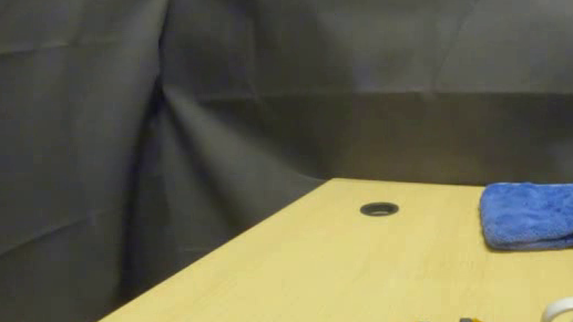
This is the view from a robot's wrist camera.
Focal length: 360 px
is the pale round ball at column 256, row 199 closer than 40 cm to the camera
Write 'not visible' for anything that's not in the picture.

not visible

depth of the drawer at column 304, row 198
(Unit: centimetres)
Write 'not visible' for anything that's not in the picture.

not visible

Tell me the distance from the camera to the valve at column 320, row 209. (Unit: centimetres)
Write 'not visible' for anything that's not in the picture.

not visible

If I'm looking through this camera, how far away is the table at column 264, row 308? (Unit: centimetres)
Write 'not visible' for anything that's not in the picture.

29 cm

